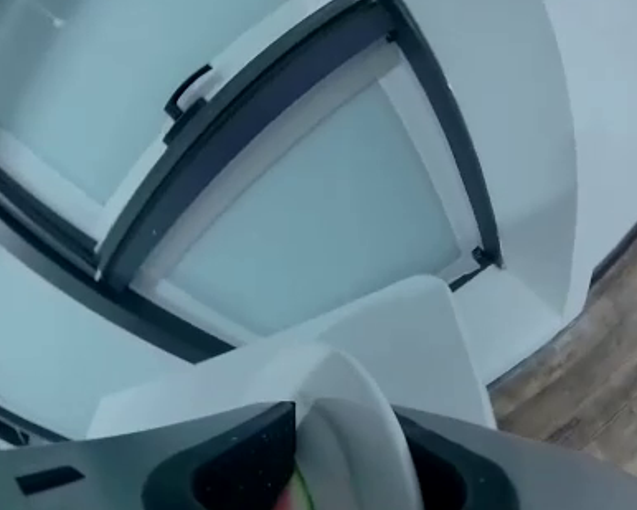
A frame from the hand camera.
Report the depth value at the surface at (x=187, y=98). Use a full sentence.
From the lens, the surface at (x=187, y=98) is about 41.6 cm away.
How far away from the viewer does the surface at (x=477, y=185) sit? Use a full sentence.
The camera is separated from the surface at (x=477, y=185) by 55.4 cm.
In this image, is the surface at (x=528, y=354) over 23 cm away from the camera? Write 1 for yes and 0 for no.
1
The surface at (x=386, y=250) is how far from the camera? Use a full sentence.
From where the picture was taken, the surface at (x=386, y=250) is about 71.0 cm away.
